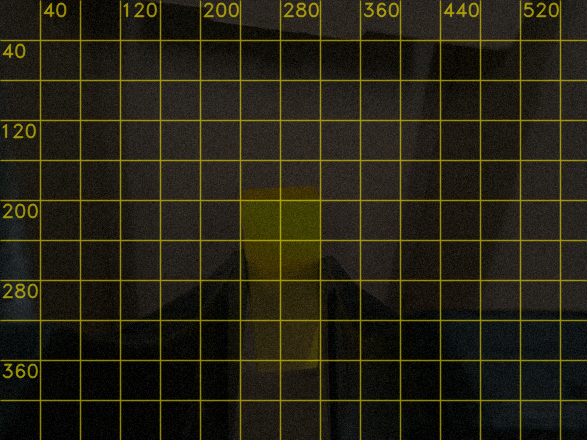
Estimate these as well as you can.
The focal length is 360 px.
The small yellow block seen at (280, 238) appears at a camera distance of 13.4 cm.
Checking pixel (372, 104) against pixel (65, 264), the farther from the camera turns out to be pixel (372, 104).
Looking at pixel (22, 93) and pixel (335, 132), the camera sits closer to pixel (22, 93).
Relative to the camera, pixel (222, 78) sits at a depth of 19.3 cm.
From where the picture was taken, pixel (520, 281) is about 16.7 cm away.
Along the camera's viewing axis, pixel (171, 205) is 20.7 cm out.
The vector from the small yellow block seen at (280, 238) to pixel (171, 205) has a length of 10.1 cm.
